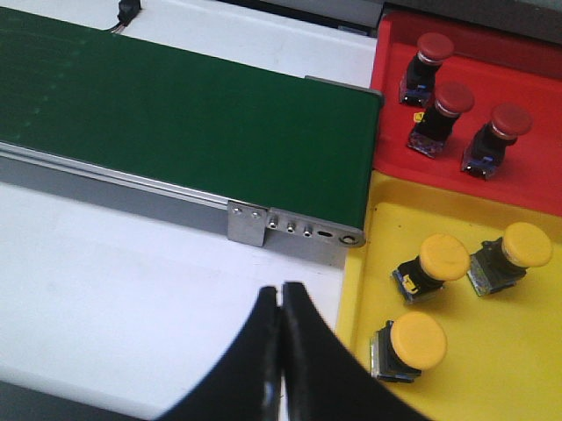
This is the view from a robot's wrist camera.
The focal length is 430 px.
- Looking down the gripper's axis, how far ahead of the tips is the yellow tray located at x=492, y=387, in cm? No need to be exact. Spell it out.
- Eighteen centimetres.
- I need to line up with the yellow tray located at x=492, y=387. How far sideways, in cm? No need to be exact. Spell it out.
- Right seventeen centimetres.
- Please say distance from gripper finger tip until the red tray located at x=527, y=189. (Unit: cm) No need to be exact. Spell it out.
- Forty-three centimetres.
